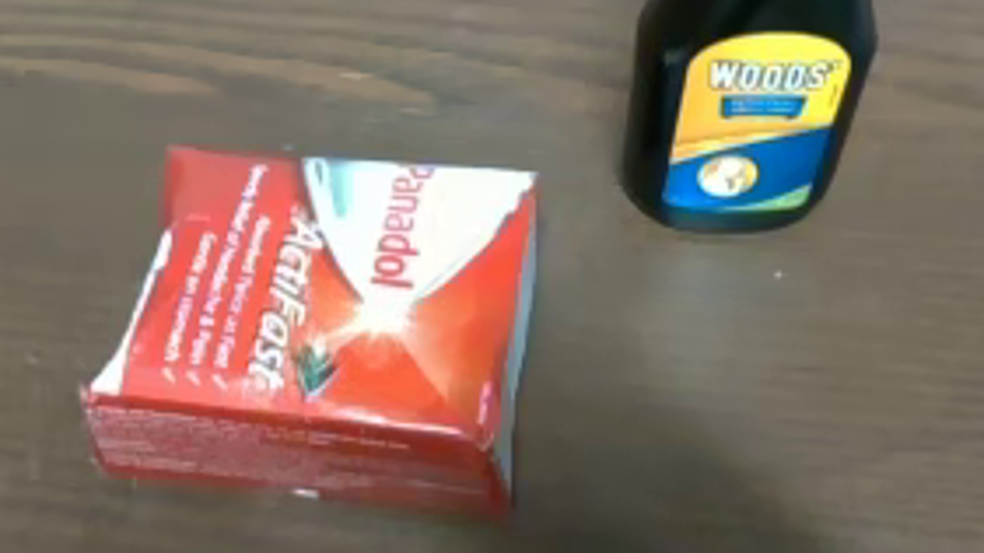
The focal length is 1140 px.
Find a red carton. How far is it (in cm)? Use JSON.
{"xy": [313, 369], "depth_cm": 22.0}
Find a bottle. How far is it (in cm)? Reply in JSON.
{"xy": [758, 33], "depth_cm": 23.6}
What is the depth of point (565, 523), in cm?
23.4
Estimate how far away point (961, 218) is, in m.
0.287
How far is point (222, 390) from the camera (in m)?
0.217
